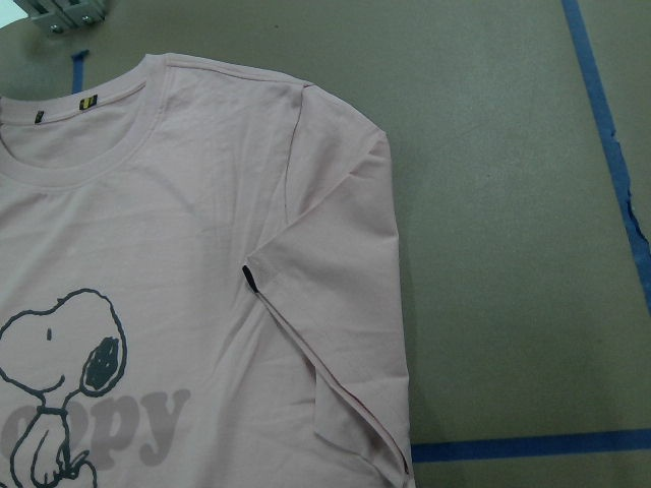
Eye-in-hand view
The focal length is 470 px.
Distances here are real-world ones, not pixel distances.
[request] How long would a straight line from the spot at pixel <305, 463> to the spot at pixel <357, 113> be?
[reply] ~24 cm
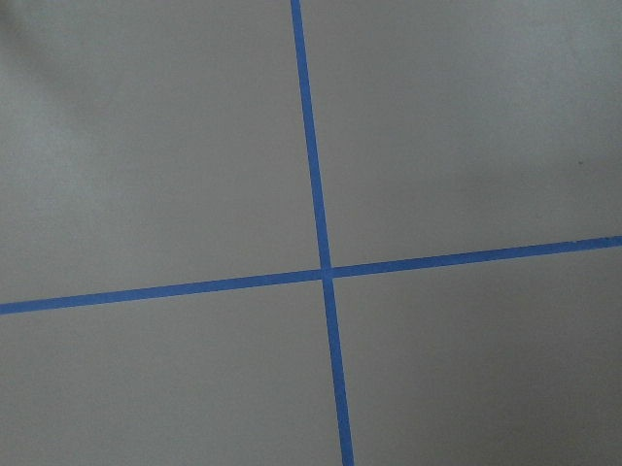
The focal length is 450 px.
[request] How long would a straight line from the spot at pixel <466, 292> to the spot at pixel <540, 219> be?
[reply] ~10 cm
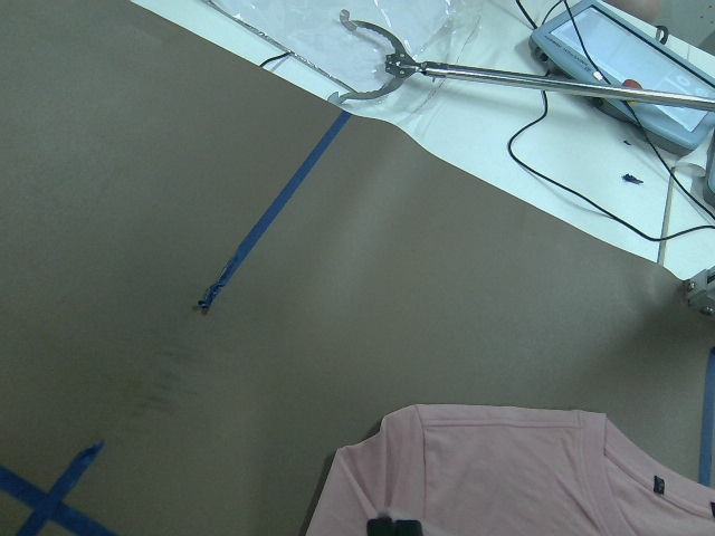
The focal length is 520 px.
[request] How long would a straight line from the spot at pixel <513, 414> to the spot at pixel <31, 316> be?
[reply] ~35 cm
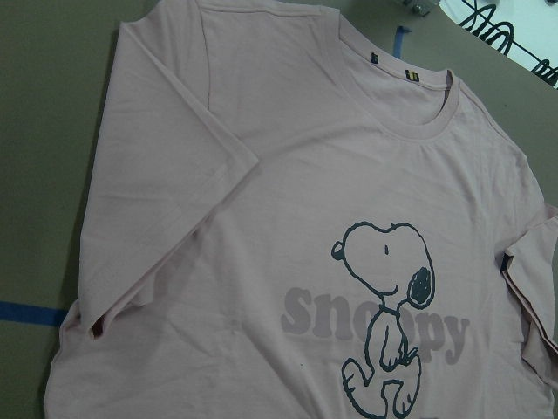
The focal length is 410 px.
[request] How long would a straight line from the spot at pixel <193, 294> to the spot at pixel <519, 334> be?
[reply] ~37 cm
